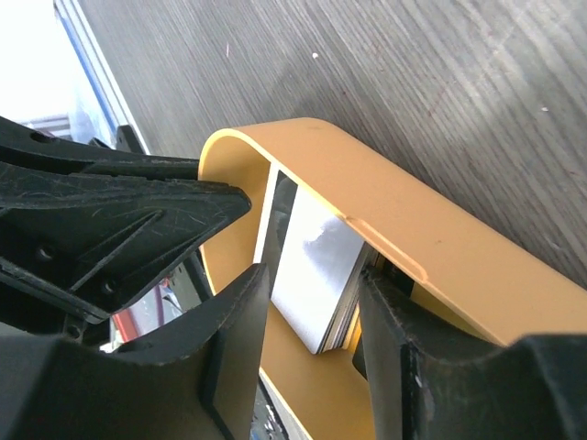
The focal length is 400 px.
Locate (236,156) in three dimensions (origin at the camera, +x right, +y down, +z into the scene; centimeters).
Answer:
(-2.3, -2.6, 16.2)

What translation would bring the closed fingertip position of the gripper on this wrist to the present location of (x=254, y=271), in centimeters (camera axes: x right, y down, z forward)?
(-2.0, -0.3, -1.5)

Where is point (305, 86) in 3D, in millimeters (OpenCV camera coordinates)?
(5, -54, 162)

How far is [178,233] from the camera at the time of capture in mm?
174

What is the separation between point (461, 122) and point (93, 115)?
46.9 cm

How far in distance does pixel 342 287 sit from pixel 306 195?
36 millimetres

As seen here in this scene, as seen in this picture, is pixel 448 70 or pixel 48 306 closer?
pixel 448 70

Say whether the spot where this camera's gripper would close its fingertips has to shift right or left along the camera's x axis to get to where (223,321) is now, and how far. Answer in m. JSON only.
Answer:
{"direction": "left", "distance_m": 0.023}

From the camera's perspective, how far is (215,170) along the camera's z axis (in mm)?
166

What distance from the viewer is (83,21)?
404mm

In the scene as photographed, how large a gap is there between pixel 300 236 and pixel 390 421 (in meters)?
0.083

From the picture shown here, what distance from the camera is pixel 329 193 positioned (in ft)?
0.348

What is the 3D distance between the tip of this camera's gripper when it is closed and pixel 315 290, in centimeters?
1.0

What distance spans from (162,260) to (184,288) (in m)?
0.198

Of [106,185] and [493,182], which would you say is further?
[106,185]

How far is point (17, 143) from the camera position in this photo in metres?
0.153

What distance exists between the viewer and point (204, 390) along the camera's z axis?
67mm

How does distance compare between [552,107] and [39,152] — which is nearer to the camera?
[552,107]

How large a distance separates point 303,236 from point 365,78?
0.061m

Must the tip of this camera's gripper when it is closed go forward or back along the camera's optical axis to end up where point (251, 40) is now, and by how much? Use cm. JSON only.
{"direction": "forward", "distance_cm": 3.4}

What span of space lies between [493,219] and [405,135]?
0.039 metres

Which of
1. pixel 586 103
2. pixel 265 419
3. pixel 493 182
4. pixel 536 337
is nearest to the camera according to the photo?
pixel 536 337

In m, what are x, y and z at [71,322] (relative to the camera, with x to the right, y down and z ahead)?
(-0.091, 0.042, 0.169)

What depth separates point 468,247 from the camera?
0.096 m

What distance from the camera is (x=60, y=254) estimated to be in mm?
162

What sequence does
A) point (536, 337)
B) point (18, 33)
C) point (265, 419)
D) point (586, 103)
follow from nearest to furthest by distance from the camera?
point (536, 337) → point (586, 103) → point (265, 419) → point (18, 33)

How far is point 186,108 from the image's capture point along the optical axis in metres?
0.266
